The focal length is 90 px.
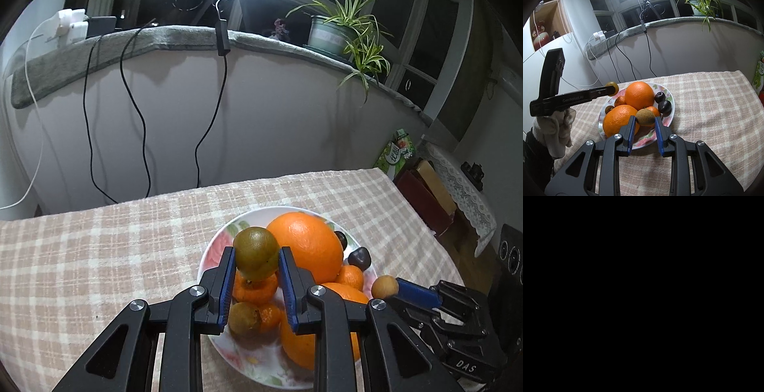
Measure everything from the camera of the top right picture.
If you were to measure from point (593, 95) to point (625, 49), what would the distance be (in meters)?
0.393

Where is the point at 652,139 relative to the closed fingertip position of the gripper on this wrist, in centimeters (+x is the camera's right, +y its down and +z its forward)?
(1.2, 3.2, 0.2)

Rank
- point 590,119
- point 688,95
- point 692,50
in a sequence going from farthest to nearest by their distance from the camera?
point 692,50 → point 590,119 → point 688,95

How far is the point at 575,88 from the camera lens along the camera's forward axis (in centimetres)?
46.0

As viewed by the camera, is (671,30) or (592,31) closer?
(671,30)

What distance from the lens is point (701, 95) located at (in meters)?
0.199

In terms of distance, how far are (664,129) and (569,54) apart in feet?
2.126

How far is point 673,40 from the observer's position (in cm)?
36.0

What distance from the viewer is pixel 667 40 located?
0.370 metres

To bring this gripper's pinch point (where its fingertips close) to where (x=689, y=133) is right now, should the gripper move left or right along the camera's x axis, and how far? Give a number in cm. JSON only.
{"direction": "right", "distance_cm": 8.2}

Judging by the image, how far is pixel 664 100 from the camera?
18.5 cm

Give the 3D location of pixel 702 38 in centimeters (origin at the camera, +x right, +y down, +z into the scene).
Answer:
(27.1, -26.7, 30.7)

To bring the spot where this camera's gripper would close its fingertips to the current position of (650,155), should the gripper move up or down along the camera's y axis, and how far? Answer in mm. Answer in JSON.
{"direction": "down", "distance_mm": 70}

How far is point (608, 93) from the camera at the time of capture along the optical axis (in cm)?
17.7

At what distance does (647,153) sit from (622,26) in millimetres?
1315

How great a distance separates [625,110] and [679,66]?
0.411m

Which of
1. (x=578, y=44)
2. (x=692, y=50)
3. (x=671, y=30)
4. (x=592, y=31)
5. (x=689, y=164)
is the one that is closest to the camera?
(x=689, y=164)

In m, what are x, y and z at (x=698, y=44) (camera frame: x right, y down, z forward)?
(0.256, -0.243, 0.336)

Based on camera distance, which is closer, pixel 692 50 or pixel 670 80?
pixel 670 80

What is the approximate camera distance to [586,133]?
0.220 metres

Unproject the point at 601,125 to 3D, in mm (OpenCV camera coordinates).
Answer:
(-98, 69, 190)

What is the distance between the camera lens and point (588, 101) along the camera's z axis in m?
0.124

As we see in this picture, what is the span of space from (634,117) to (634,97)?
67 mm

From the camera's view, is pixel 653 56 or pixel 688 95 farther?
pixel 653 56

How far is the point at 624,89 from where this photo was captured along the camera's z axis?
0.864ft

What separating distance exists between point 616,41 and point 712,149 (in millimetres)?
550

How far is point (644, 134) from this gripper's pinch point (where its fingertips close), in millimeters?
46
